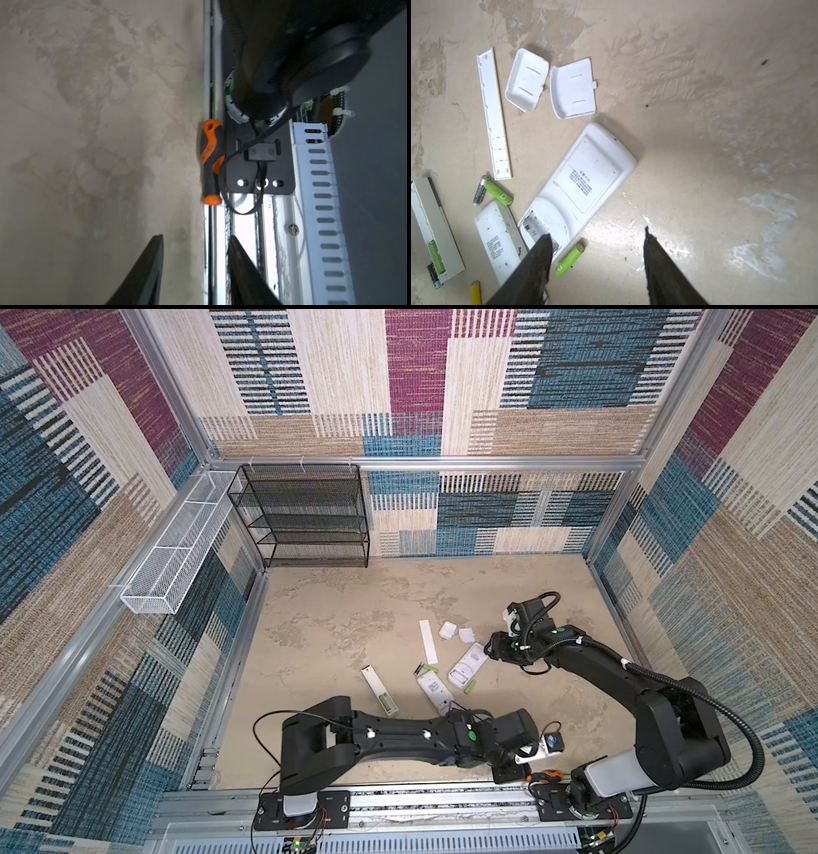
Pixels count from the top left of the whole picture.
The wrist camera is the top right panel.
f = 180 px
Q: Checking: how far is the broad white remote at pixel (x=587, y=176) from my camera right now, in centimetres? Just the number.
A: 15.7
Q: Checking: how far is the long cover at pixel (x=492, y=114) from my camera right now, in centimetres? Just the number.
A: 22.1
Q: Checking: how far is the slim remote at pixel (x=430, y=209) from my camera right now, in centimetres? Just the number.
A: 27.1
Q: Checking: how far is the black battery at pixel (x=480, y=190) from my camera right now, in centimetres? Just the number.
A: 23.1
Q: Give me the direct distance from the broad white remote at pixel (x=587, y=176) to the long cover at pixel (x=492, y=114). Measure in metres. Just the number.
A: 0.151
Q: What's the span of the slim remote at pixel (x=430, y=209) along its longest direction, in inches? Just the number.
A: 5.9
